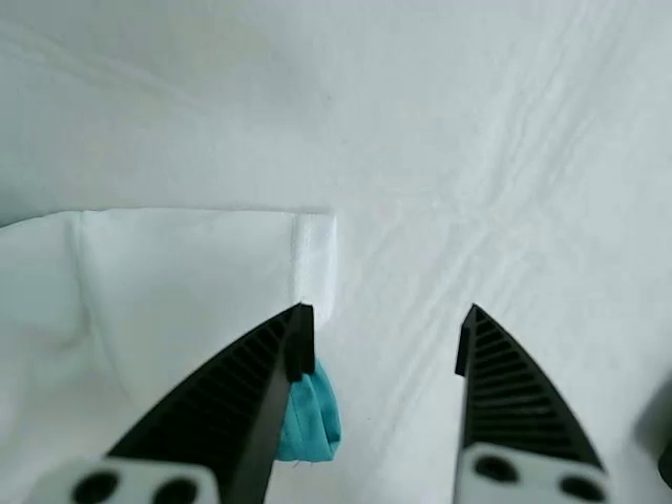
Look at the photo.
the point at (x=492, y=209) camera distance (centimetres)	20
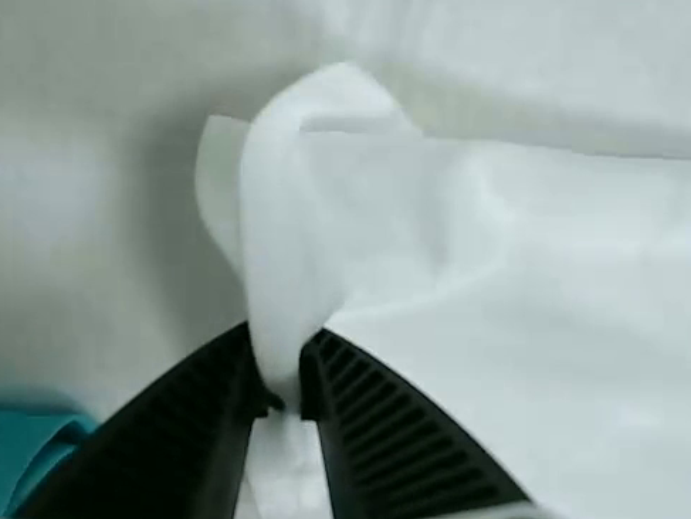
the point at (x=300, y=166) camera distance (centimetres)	14
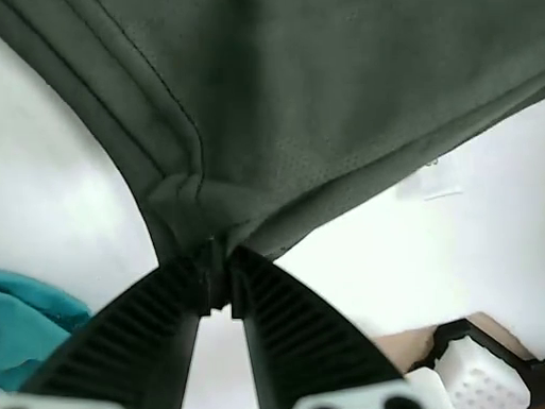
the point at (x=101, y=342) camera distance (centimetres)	9
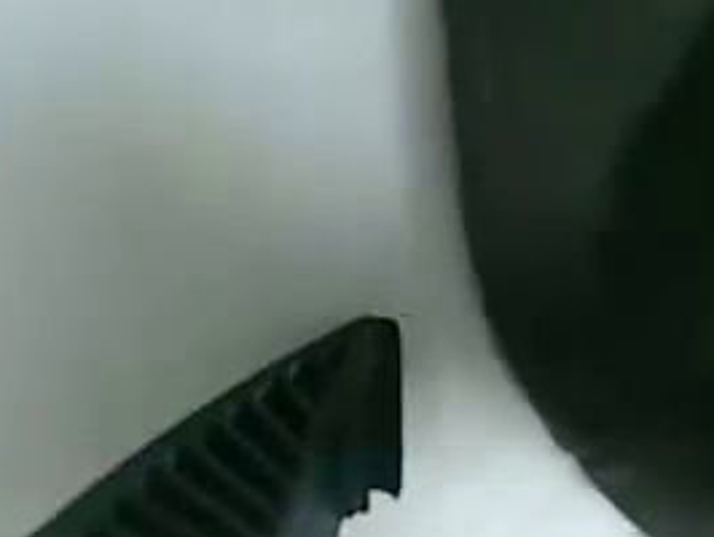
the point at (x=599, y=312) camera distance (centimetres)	12
